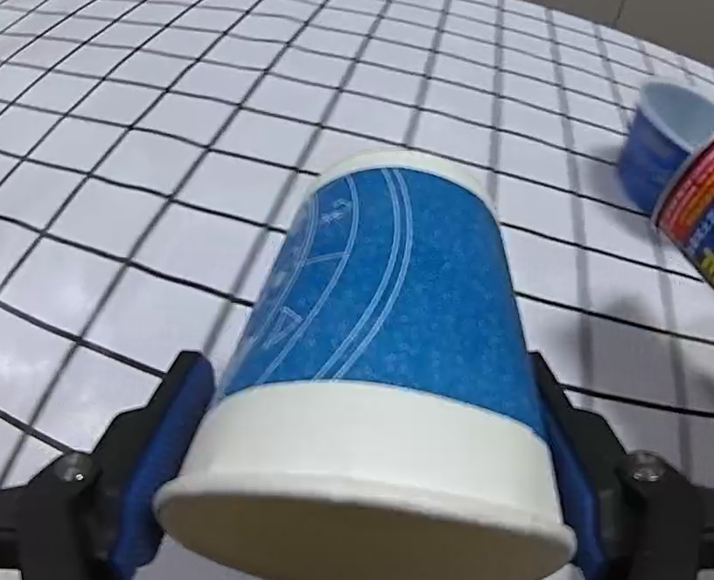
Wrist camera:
Q: distance from the white grid-pattern tabletop at (22, 171) to pixel (418, 30)? Answer in cm. No need to be exact. Don't use digits.
A: twenty-eight centimetres
Q: From the camera's point of view, is pixel (298, 372) more than 5 centimetres away? Yes or no?
A: yes
Q: Based on this photo, what's the distance between pixel (228, 505) and pixel (591, 116)? Answer in cm. No need to be exact. Don't use digits.
A: thirty-three centimetres
Q: Quick one: the white grid-pattern tabletop at (22, 171) nearer the lens than pixel (228, 505)? Yes or no?
A: no
Q: What's the depth of pixel (42, 291) in this frame? Answer in cm. No need to be exact. Don't use digits.
A: nineteen centimetres
Q: What is the Euclidean distance between pixel (5, 287) and pixel (42, 291)? Answer in cm. No need to be exact. Don't use digits.
A: two centimetres
